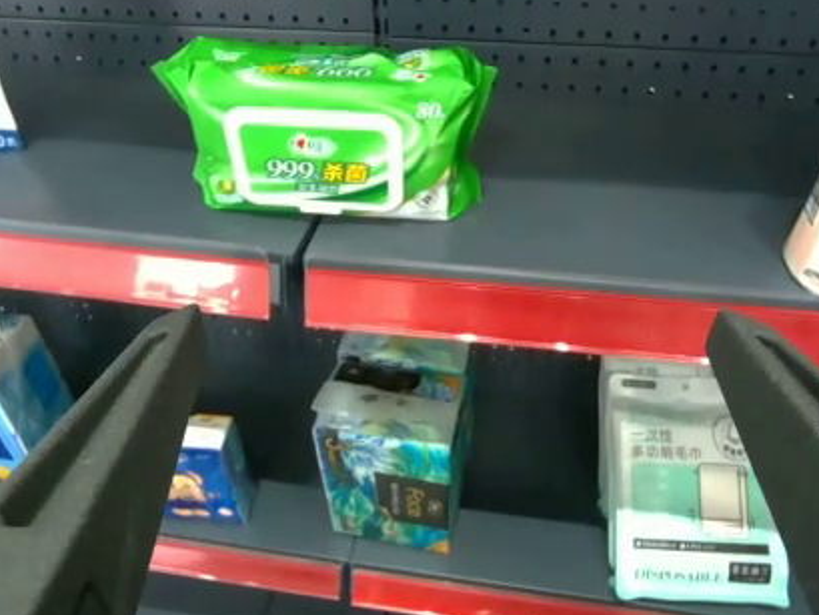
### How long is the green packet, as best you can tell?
The actual length of the green packet is close to 7.2 inches.

